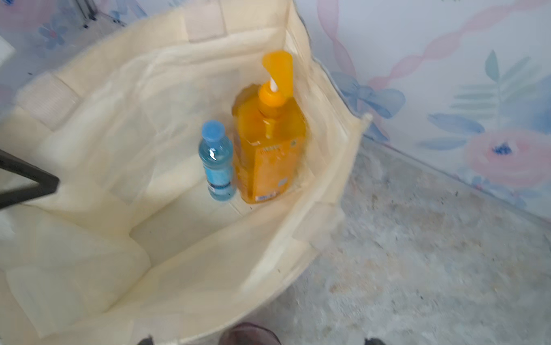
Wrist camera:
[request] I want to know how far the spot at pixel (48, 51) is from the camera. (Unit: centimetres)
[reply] 66.8cm.
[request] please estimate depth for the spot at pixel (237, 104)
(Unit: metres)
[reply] 0.361m.
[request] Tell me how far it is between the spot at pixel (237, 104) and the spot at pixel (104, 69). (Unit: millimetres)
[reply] 148mm.
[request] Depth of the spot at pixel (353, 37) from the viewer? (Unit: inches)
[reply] 18.9in.
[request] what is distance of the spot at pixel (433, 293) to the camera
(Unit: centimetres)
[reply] 45.5cm.
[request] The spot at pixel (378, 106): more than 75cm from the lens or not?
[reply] No.
